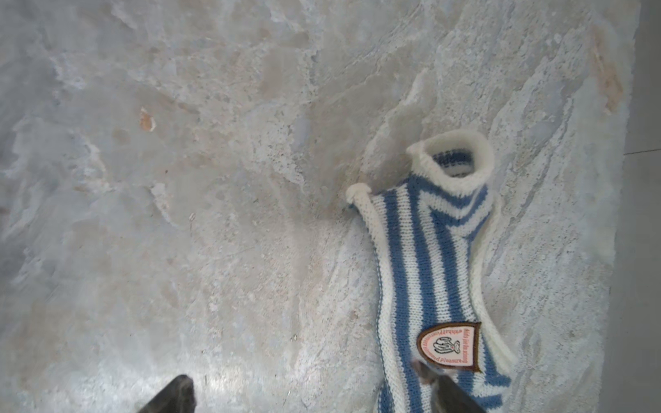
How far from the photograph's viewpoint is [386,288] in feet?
0.569

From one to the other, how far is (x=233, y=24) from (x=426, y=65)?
0.398 ft

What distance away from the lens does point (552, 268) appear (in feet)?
0.738

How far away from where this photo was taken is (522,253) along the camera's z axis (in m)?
0.218

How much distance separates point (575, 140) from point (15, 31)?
35.2 cm

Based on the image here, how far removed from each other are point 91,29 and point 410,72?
0.182m

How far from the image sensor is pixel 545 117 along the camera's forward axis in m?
0.218

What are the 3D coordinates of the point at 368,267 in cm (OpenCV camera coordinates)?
(2.5, 4.0, 18.8)

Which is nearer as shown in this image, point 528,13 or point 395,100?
point 395,100

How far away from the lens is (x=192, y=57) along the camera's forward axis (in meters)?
0.157

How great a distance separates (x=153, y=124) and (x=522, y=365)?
1.002 feet

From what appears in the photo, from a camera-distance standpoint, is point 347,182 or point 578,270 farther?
point 578,270

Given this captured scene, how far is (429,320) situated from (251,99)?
0.559 ft

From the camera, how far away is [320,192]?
0.582ft

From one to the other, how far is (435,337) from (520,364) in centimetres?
9.7

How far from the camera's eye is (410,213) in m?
0.169

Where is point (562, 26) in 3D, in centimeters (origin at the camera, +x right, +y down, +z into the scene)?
(15.8, -11.4, 21.9)

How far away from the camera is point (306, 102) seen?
0.570ft

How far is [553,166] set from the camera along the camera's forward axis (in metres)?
0.222

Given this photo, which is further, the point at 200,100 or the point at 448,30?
the point at 448,30

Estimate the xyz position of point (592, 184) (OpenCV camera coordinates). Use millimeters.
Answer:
(198, -14, 232)
